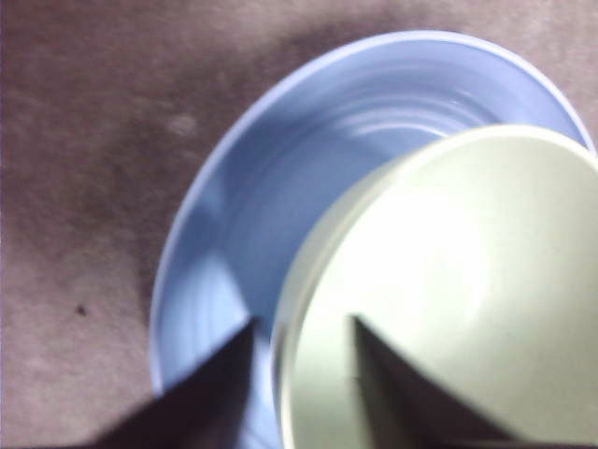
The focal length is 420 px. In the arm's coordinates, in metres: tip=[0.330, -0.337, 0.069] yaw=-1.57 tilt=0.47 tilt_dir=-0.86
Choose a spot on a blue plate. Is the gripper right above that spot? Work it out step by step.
Blue plate: pixel (385, 94)
Spot straight below the gripper: (274, 300)
Error right in the image ~ 0.040 m
Error up in the image ~ 0.076 m
Image right, in the arm's axes = (cos(yaw), sin(yaw)) = (cos(-1.57), sin(-1.57)) = (0.001, -1.000)
Image up, in the arm's axes = (-sin(yaw), cos(yaw)) = (1.000, 0.001)
Move = error right * image right + error up * image up = 0.040 * (0.001, -1.000) + 0.076 * (1.000, 0.001) = (0.076, -0.040) m
New position = tip + move = (0.330, -0.337) + (0.076, -0.040) = (0.406, -0.377) m
Length of the move = sqrt(0.076**2 + (-0.040)**2) = 0.086 m
Lined up (within 0.02 m)? 0.086 >= 0.02, so no
